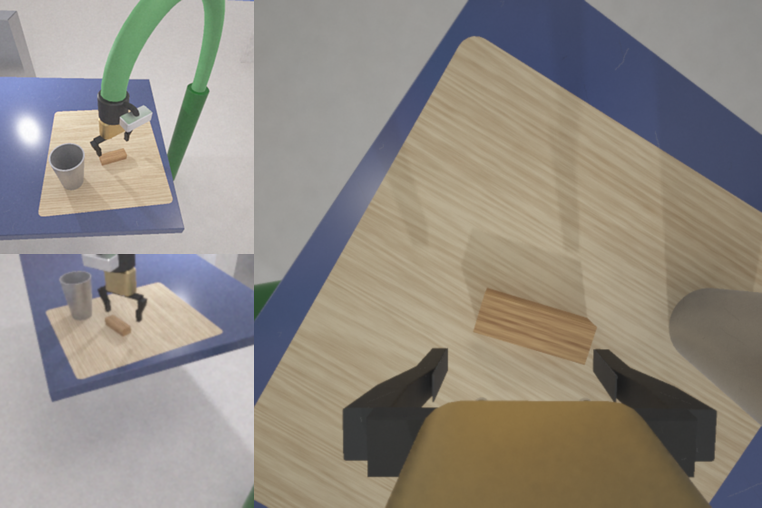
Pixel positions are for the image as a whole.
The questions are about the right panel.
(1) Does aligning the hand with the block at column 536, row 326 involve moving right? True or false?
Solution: True
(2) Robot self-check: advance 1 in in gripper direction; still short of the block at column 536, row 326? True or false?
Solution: False
